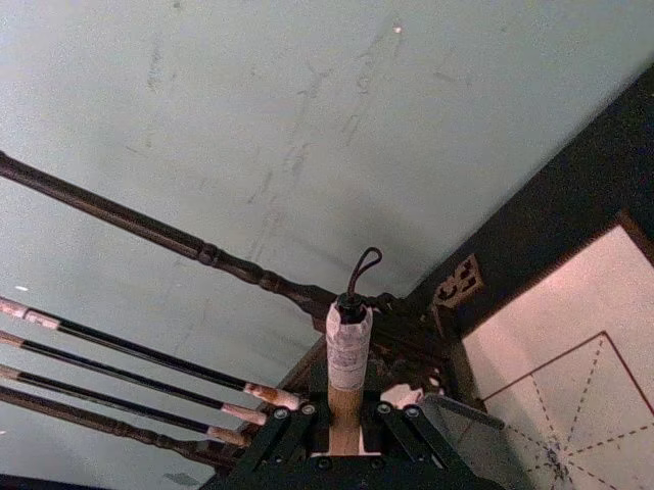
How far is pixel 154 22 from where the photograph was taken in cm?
26.1

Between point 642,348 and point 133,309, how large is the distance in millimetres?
459

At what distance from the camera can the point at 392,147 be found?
315 mm

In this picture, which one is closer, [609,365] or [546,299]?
[609,365]

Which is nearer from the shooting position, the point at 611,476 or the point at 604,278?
the point at 611,476

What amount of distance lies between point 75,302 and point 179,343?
12.6 centimetres

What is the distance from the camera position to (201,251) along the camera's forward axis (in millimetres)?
238

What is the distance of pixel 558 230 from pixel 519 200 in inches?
2.17

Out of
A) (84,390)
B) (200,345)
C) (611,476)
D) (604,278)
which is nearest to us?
(611,476)

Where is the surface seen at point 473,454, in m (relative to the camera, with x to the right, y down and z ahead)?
(0.079, 0.112, 0.212)

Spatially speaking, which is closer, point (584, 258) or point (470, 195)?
point (584, 258)

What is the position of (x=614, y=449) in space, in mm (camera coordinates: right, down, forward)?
(139, 98, 191)

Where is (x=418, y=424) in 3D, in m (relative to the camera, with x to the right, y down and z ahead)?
(0.033, 0.062, 0.139)

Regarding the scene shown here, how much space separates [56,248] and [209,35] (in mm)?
275

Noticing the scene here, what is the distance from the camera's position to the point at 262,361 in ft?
1.706

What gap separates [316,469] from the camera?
0.355 ft

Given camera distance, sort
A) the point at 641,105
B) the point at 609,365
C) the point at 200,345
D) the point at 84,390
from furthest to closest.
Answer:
the point at 200,345 → the point at 84,390 → the point at 641,105 → the point at 609,365

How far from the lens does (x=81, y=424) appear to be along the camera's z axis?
36.5 centimetres

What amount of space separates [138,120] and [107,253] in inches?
6.32

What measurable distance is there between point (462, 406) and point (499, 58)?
226 millimetres

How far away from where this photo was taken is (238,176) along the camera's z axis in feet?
1.105

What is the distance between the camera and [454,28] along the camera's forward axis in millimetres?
258

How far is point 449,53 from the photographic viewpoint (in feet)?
0.881
